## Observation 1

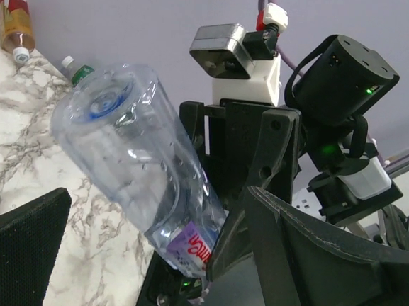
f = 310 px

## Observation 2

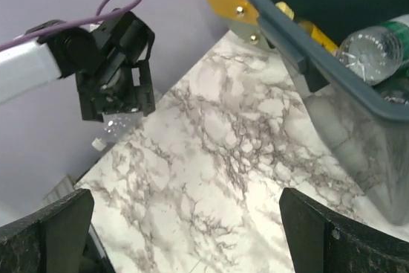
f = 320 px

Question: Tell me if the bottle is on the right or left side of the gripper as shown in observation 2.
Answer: right

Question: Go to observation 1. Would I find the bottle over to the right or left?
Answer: left

